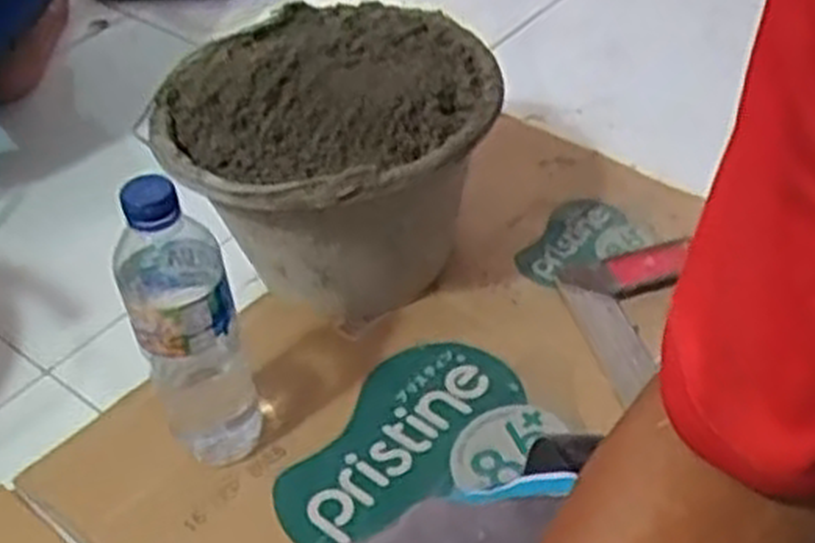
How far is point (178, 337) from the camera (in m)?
0.626
